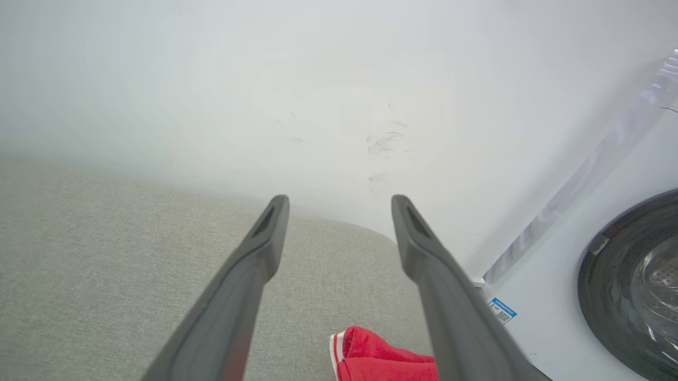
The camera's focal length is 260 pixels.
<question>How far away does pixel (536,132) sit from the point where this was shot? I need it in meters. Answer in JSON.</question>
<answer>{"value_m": 0.599}</answer>
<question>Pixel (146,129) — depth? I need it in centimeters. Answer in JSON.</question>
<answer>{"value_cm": 53.8}</answer>
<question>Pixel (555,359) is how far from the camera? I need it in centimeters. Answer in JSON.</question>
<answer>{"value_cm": 66.1}</answer>
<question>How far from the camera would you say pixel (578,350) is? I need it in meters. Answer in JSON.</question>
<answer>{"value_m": 0.620}</answer>
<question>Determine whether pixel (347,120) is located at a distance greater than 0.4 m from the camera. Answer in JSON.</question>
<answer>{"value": true}</answer>
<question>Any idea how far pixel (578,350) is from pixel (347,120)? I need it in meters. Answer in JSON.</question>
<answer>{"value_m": 0.814}</answer>
